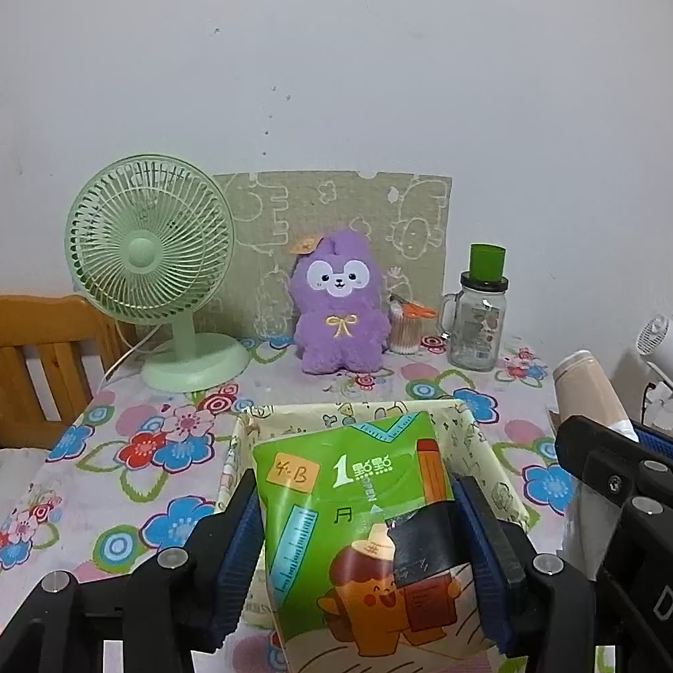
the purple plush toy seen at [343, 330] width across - 12.1 cm
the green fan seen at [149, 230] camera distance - 40.1 cm
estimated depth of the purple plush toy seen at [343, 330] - 57.8 cm
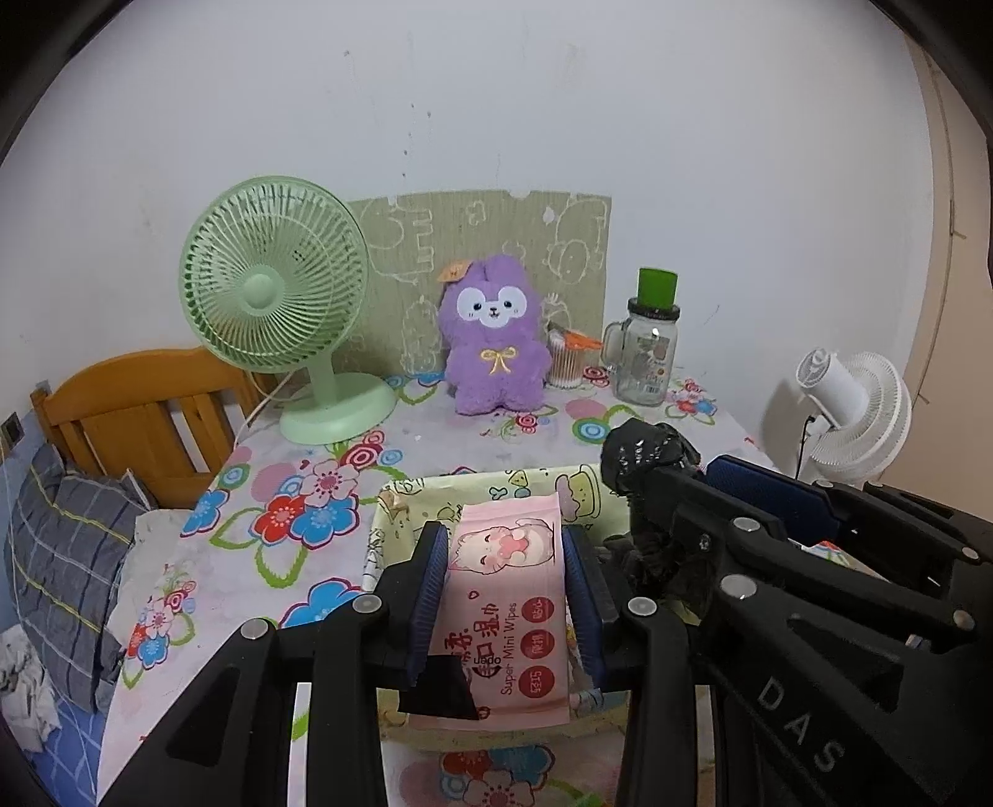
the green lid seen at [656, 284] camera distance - 42.7 cm
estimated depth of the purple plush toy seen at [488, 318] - 46.7 cm
